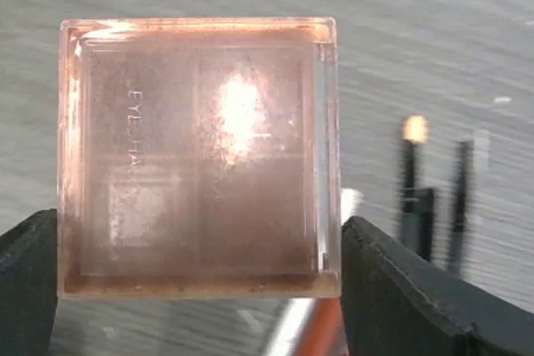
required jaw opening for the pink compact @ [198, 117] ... 0.068 m
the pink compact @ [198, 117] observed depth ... 0.148 m
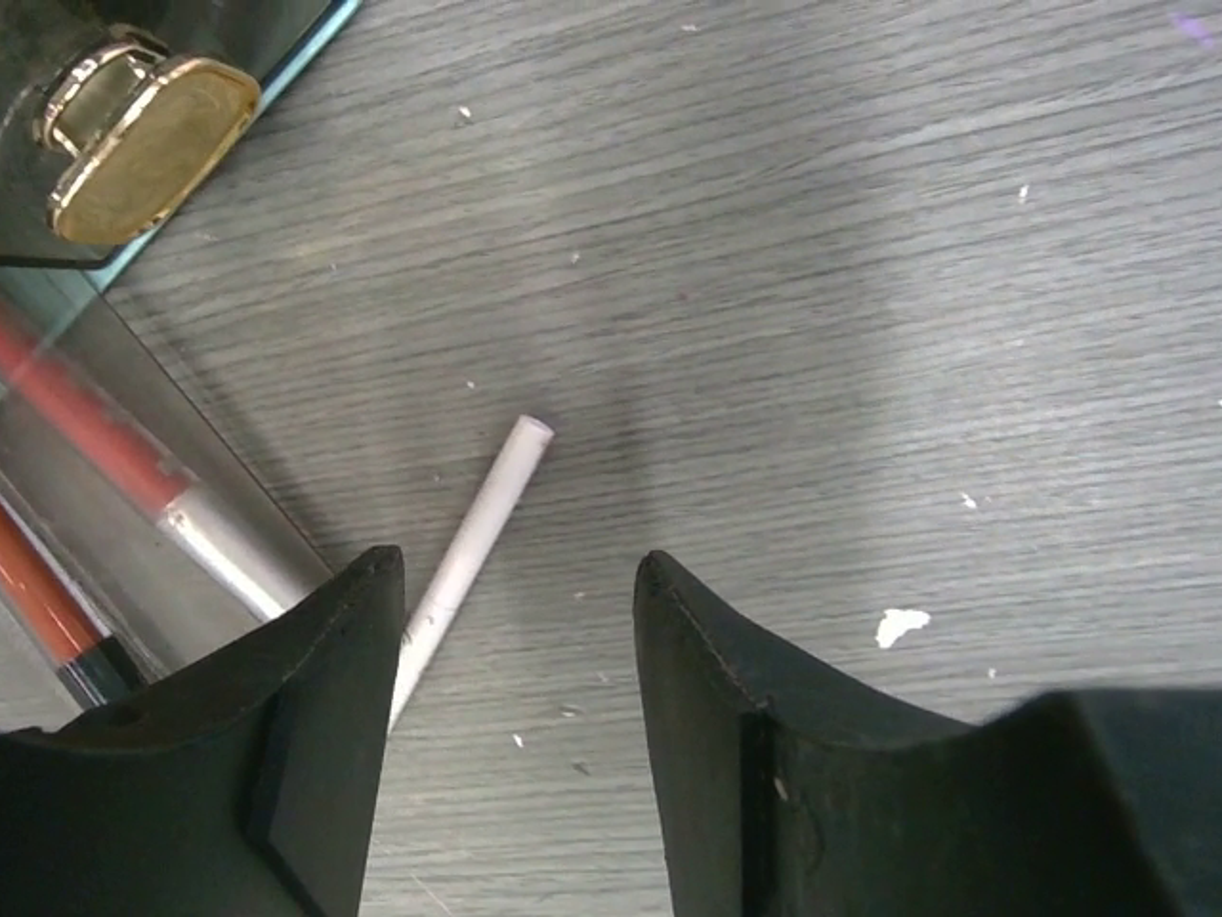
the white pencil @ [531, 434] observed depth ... 0.166 m
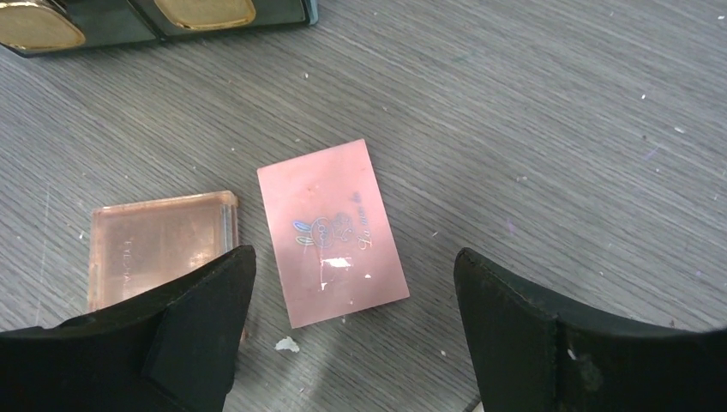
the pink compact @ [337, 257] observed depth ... 0.157 m
